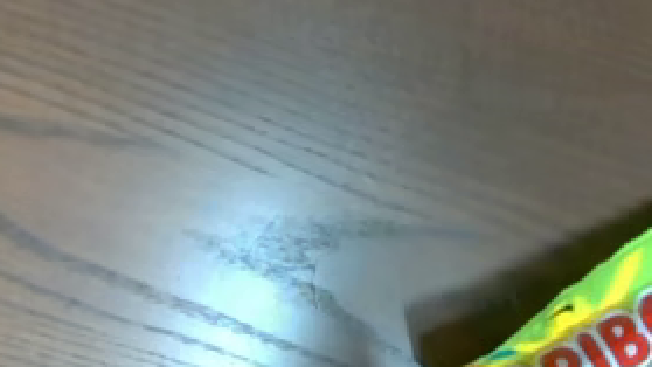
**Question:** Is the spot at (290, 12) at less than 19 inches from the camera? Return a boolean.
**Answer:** True

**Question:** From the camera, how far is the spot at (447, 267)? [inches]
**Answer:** 13.6 inches

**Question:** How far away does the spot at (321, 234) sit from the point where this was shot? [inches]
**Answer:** 13.6 inches

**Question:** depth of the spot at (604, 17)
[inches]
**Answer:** 12.4 inches

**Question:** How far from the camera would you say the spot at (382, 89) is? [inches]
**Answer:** 13.0 inches

